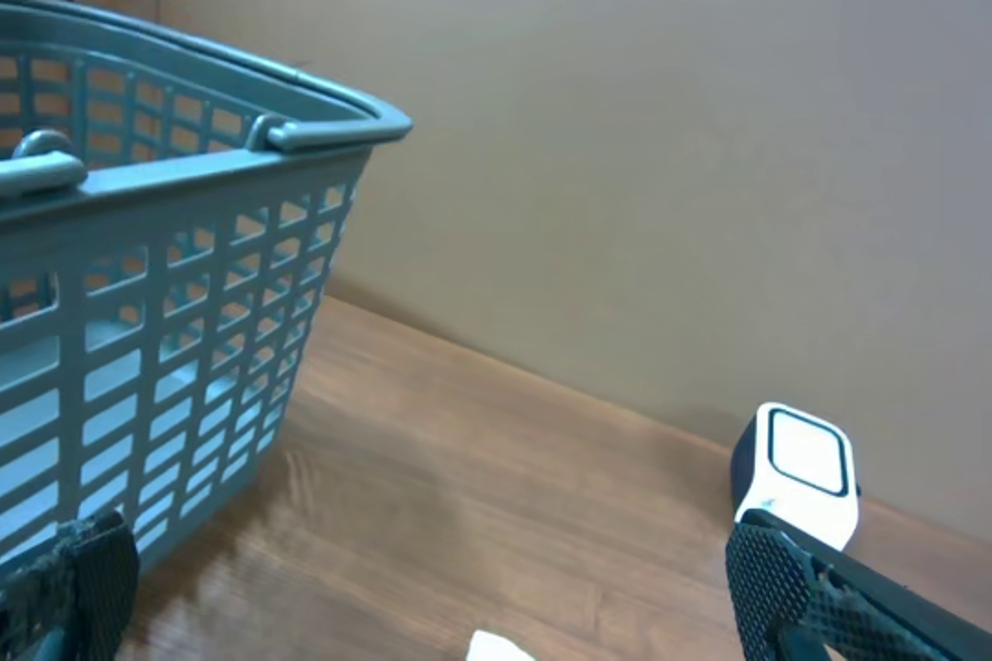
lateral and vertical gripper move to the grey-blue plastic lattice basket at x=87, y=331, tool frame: 124 mm to the left; 21 mm down.
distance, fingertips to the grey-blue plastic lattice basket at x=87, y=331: 174 mm.
